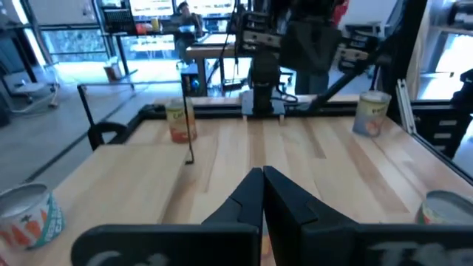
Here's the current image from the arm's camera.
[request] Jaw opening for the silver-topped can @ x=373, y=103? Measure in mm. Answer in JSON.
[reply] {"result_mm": 66}
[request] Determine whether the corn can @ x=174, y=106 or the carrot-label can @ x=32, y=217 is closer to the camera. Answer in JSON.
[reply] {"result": "carrot-label can"}
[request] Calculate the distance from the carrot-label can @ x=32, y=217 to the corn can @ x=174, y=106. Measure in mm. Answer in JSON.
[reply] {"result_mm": 332}
